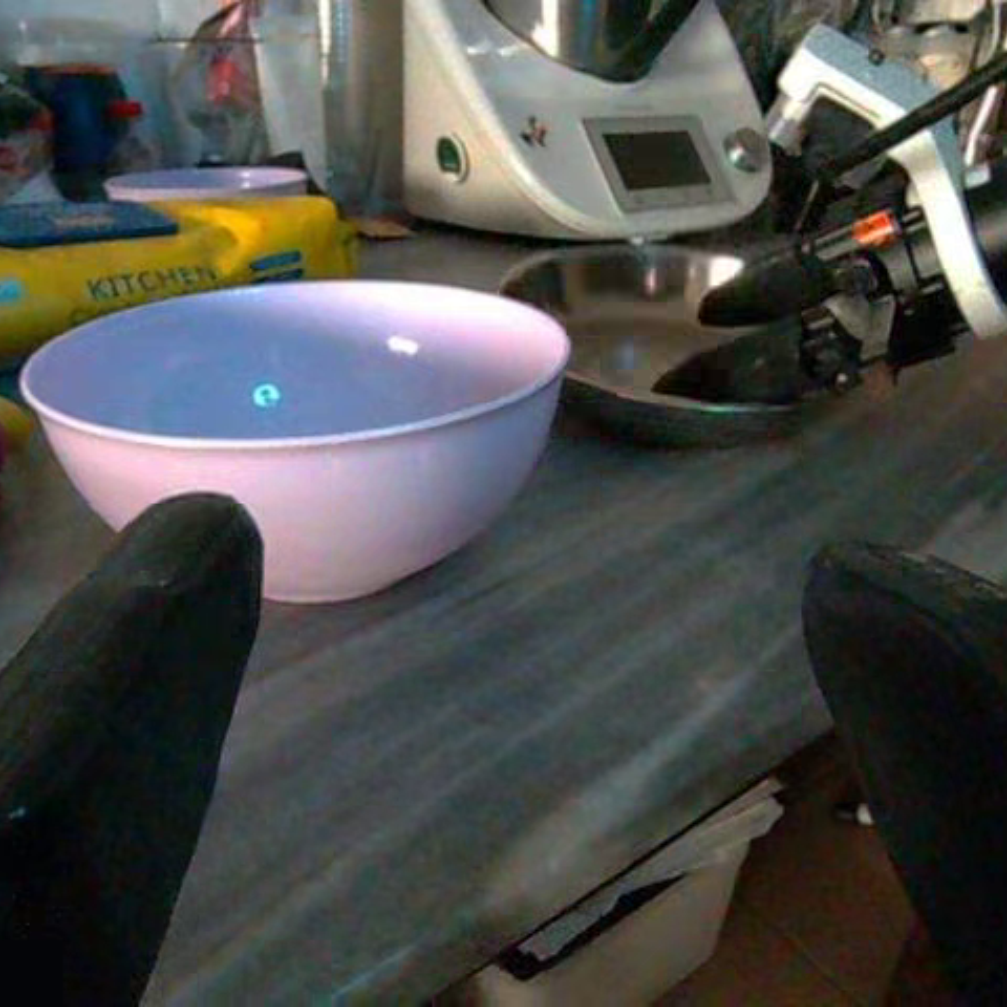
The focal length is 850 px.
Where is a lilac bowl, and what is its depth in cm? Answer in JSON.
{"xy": [298, 420], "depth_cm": 28.2}
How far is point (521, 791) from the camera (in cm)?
17.0
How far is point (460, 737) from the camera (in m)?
0.184
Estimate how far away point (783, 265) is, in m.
0.308
